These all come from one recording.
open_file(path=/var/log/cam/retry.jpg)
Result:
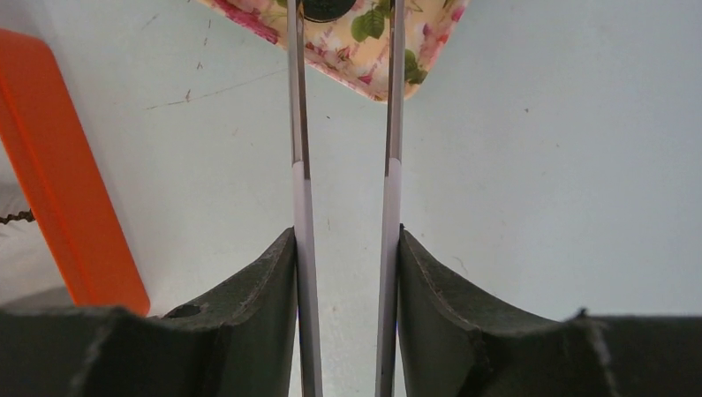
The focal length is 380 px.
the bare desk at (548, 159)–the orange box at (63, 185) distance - 314 mm
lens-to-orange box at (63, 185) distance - 212 mm
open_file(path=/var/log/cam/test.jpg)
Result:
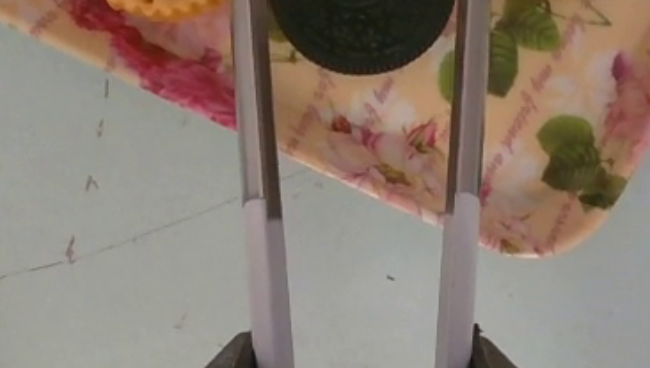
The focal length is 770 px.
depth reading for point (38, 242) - 221 mm
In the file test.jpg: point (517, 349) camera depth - 223 mm
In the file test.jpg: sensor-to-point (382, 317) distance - 222 mm
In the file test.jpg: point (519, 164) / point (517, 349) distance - 56 mm
